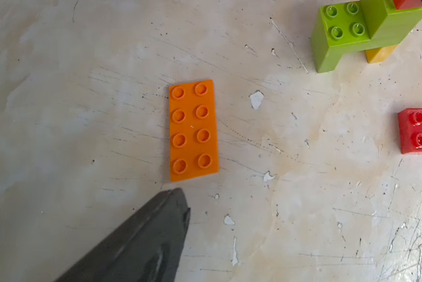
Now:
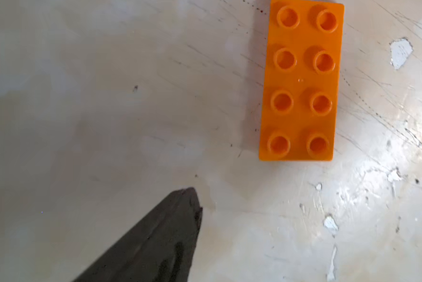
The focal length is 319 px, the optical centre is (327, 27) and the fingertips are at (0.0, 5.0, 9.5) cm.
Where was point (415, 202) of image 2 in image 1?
[286, 191]
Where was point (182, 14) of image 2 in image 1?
[120, 111]
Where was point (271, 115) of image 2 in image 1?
[174, 150]
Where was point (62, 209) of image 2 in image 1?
[44, 252]
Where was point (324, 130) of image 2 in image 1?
[208, 150]
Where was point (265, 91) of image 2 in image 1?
[170, 139]
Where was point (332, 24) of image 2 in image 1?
[205, 90]
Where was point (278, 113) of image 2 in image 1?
[178, 147]
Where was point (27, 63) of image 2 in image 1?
[28, 162]
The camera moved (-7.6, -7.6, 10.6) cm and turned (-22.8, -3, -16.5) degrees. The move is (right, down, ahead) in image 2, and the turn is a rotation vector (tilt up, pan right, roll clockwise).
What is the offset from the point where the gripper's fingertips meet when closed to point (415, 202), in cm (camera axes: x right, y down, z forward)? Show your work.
Same point in image 1: (286, 191)
Lens distortion: small
With the camera's turn undone = (286, 191) rotated by (22.8, 3, 16.5) degrees = (283, 39)
Disparity in y = 39 - 202 = -163 px
Pixels from centre = 39 - 27 = 12 px
Depth = (focal length * move down - pixels from centre * move ahead) / disparity = (319 * (-7.6) - 12 * 10.6) / (-163) = (-2424.4 - 127.2) / (-163) = -2551.6 / (-163) = 15.7 cm
Right of the camera: about 4.3 cm
Down from the camera: about 8.1 cm
Offset = (right, down, depth) - fingertips = (4.3, 8.1, 15.7) - (0.0, 5.0, 9.5) = (4.3, 3.1, 6.2) cm
If I closed now, would that point be between the fingertips? no
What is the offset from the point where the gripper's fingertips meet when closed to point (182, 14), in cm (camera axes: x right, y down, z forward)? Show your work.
Same point in image 1: (120, 111)
Lens distortion: small, but non-square pixels can throw off triangulation
Depth by eye: about 13.3 cm
Right of the camera = (x - centre x) * depth / focal length = (182 - 327) * 13.3 / 319 = -6.0 cm
Down from the camera = (y - centre y) * depth / focal length = (14 - 27) * 13.3 / 319 = -0.5 cm
Offset = (right, down, depth) - fingertips = (-6.0, -0.5, 13.3) - (0.0, 5.0, 9.5) = (-6.0, -5.5, 3.8) cm
If I closed now, would that point be between the fingertips? no
